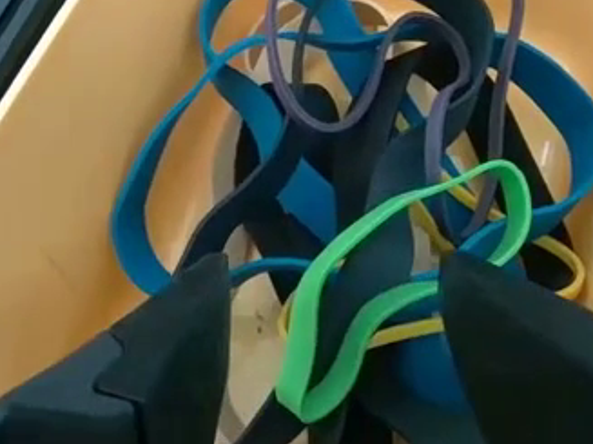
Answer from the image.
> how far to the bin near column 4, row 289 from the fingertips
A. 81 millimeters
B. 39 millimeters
A.
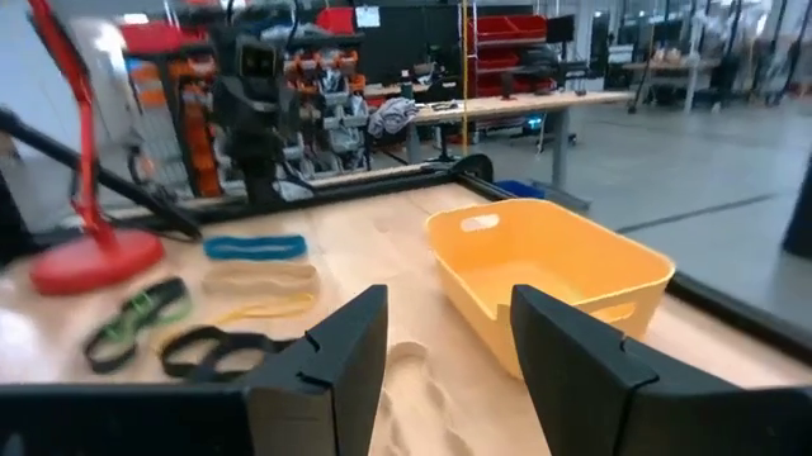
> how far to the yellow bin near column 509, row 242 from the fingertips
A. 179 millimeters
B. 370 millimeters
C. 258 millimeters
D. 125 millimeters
B.
